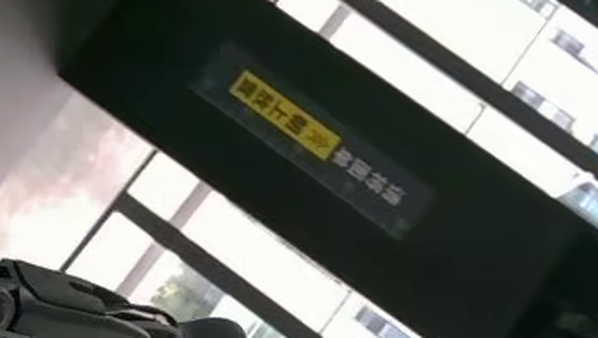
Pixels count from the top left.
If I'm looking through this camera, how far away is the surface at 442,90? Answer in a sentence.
The surface at 442,90 lies at roughly 263 cm from the camera.
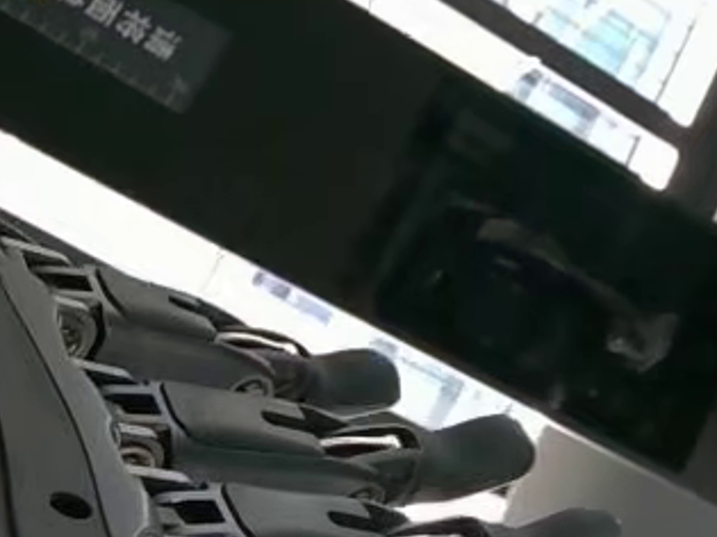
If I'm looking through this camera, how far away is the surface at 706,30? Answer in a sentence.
The surface at 706,30 lies at roughly 256 cm from the camera.
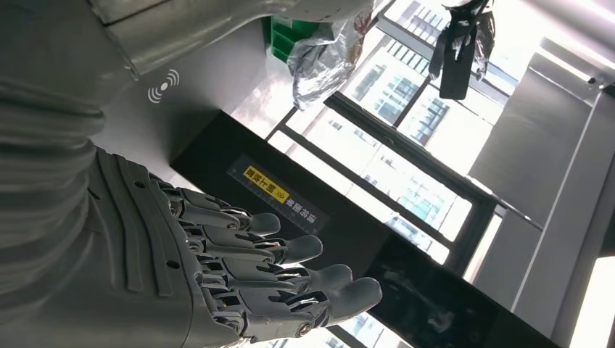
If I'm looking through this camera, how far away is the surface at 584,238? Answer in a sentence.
The surface at 584,238 lies at roughly 232 cm from the camera.
